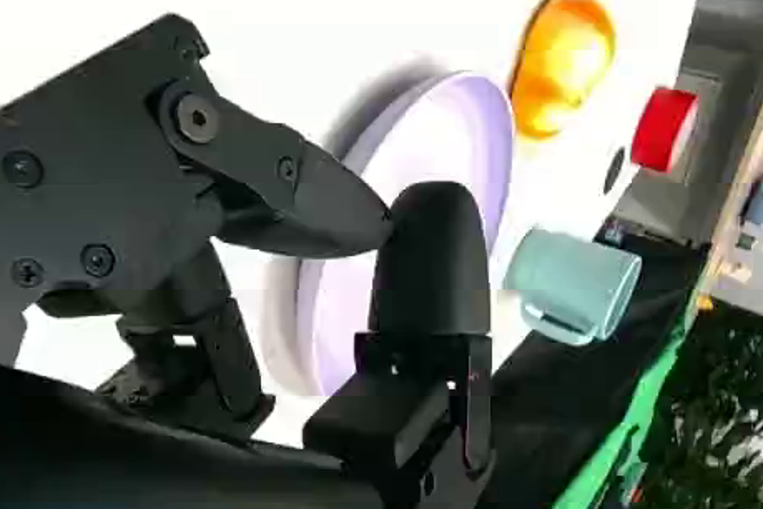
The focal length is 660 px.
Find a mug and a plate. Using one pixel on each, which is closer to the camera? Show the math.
Mug: pixel (575, 283), depth ≈ 55.5 cm
Plate: pixel (446, 130), depth ≈ 36.7 cm
Comparison: 36.7 < 55.5
Closer to the camera: plate
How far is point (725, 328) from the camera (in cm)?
401.9
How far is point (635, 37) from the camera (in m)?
0.620
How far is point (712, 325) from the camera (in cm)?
404.4
